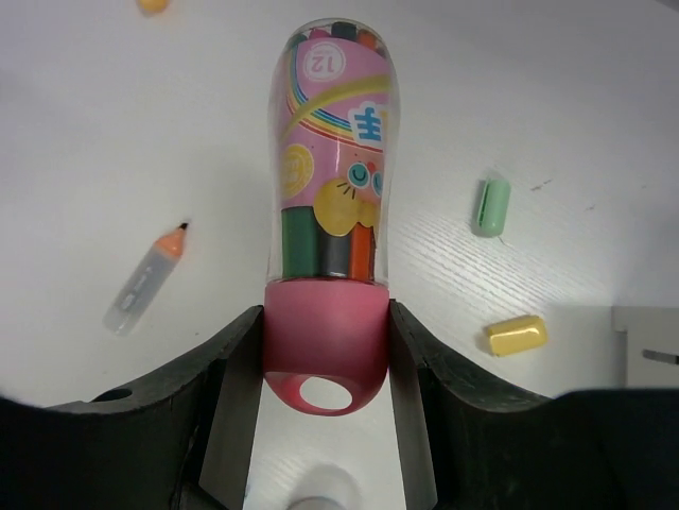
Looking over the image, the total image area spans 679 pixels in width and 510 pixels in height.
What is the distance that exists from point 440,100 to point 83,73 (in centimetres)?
30.8

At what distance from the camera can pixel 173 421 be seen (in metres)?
0.07

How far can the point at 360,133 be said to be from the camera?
0.14m

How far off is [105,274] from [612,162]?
0.42 meters

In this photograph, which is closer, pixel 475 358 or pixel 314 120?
pixel 314 120

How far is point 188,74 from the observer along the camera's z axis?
35.6cm

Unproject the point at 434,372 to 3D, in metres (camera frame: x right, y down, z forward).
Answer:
(0.019, 0.023, 0.085)

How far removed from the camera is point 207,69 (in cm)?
35.5

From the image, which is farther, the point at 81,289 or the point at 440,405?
the point at 81,289

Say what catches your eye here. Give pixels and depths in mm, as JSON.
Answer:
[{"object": "pink marker tube", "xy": [334, 159], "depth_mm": 136}]

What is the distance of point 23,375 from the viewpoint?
33.6 cm

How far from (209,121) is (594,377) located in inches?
14.49

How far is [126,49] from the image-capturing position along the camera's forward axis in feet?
1.18

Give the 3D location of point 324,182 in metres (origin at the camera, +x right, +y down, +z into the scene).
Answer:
(-0.006, -0.024, 0.135)

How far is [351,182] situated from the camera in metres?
0.14

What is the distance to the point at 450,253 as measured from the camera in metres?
0.33

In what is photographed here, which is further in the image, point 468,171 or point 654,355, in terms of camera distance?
point 468,171

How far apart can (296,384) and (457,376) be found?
64 mm
